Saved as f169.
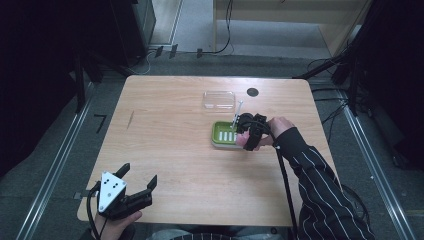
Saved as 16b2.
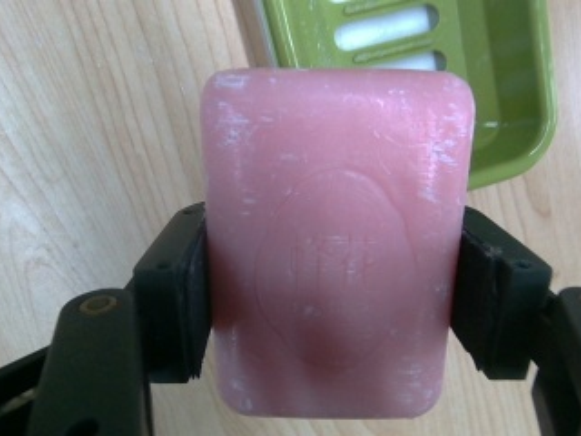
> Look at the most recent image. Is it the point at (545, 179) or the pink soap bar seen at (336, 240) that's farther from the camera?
point at (545, 179)
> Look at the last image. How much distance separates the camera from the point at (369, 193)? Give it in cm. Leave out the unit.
6.2
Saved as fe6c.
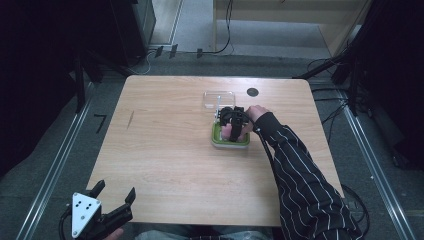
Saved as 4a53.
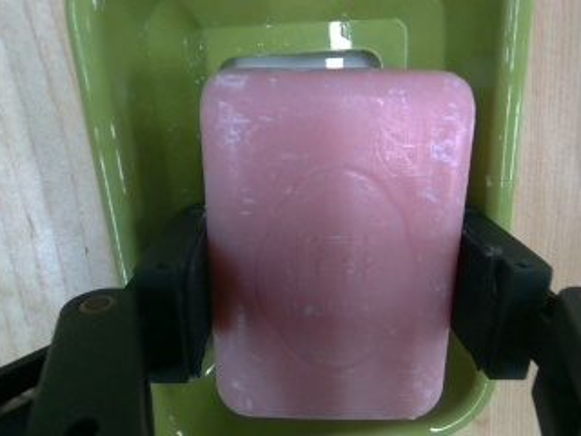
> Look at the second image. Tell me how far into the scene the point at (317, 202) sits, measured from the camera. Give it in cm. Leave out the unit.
6.3
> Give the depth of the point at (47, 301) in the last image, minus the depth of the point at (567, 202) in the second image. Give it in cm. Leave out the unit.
-5.9
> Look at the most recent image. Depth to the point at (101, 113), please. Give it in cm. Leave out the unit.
7.7
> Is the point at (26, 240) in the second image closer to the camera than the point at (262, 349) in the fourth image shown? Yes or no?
no
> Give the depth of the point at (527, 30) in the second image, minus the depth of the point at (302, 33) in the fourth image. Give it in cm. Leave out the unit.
2.7
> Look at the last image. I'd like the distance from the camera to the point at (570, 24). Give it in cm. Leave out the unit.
11.1
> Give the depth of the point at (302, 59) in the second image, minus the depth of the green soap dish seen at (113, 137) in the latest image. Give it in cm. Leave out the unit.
4.4
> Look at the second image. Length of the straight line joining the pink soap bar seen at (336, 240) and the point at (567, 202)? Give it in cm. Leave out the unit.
17.0
